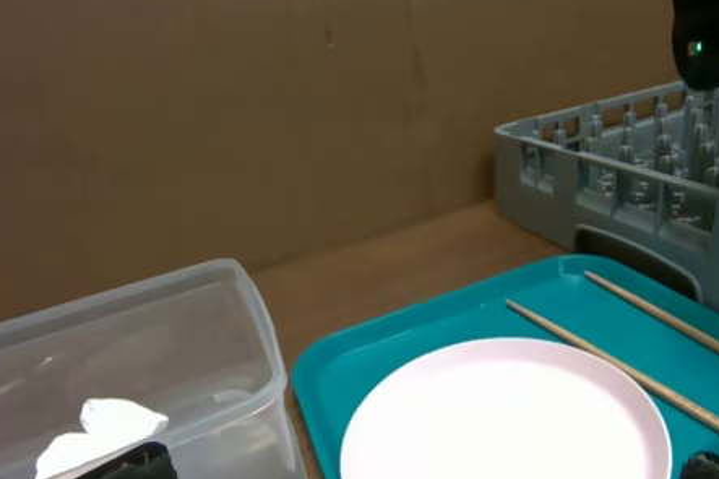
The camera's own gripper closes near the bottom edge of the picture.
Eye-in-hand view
Measure the gap from the fingertips to the plate at (505, 463). (Unit: centimeters) Leave out the unit.
=> 22.9
